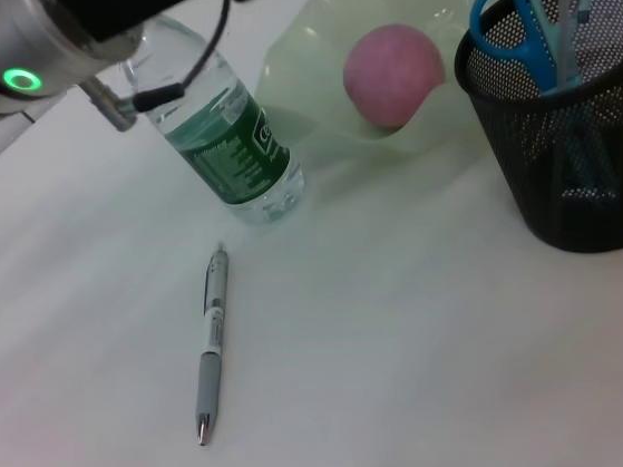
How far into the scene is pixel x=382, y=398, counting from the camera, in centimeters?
Approx. 33.4cm

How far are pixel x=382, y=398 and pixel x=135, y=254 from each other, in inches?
Approx. 10.5in

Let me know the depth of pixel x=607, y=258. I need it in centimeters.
Approx. 32.2cm

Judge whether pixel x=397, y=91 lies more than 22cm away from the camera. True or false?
True

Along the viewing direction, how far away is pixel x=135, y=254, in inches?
Approx. 20.7in

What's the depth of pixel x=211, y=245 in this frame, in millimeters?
Approx. 484mm

